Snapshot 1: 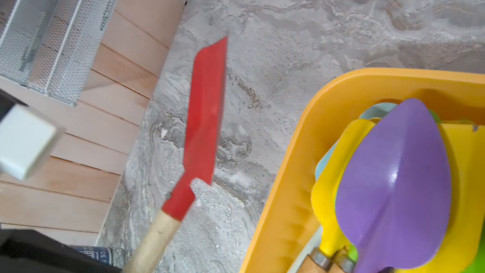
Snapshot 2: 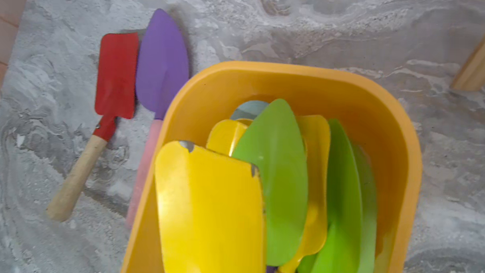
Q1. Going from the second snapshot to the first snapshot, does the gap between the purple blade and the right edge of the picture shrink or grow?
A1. shrink

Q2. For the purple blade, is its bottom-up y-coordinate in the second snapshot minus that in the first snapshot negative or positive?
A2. positive

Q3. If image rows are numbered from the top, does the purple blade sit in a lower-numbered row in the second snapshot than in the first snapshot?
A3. yes

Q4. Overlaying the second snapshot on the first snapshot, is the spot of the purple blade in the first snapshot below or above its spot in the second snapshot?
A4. below

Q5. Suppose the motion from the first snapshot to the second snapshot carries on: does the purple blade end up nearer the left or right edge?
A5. left

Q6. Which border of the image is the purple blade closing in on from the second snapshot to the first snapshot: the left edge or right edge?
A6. right edge

